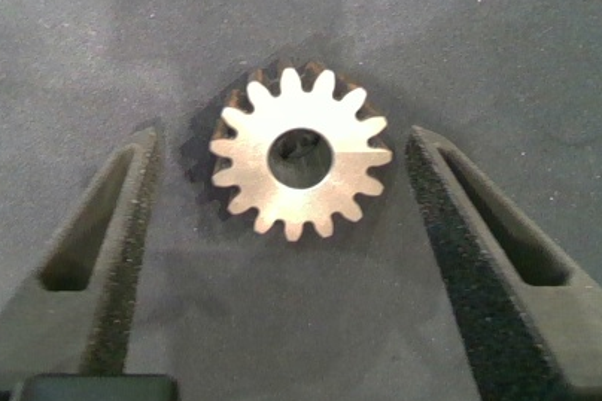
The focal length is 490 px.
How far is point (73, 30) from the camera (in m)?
0.13
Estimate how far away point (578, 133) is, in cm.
13.2
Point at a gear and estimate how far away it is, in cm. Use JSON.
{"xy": [298, 149], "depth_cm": 12.5}
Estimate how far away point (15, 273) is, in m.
0.15
